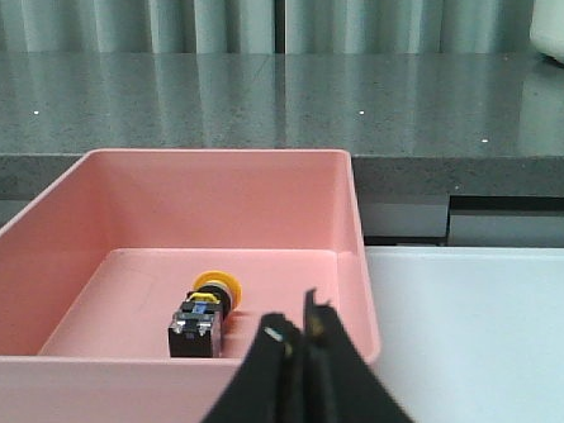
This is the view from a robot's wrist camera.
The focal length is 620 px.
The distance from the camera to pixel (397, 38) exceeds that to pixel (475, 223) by 549 mm.
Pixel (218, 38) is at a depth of 1168 mm.
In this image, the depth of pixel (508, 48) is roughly 1147 mm.
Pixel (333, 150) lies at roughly 566 mm from the camera.
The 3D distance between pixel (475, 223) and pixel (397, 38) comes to 644 mm.
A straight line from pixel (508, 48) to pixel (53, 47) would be 857 mm long.
